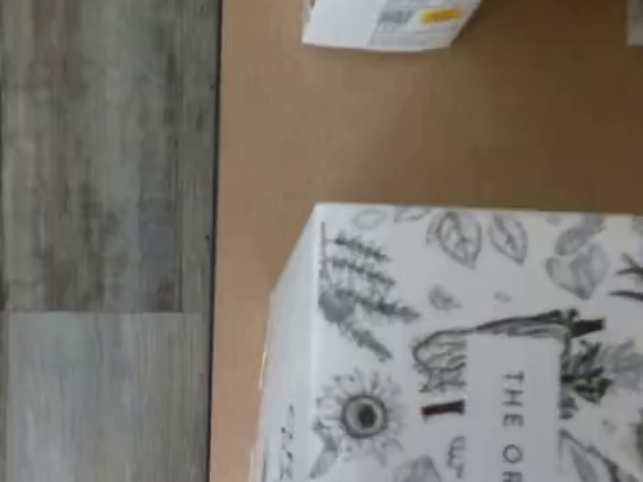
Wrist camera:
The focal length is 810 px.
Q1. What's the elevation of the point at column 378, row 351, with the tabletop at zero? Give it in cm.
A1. 18.3 centimetres.

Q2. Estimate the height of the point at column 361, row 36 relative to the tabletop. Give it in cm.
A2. 1.6 centimetres.

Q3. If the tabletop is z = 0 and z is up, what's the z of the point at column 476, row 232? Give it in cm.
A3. 18.3 centimetres.

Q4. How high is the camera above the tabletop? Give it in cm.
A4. 31.6 centimetres.

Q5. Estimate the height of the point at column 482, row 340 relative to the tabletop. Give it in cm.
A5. 18.4 centimetres.

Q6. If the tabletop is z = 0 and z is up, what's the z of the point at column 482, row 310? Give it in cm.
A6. 18.4 centimetres.

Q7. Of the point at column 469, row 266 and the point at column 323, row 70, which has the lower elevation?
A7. The point at column 323, row 70.

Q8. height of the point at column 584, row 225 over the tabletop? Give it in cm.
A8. 18.3 centimetres.

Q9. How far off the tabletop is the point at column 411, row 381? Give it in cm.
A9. 18.4 centimetres.

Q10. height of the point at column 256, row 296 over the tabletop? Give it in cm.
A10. 0.0 centimetres.

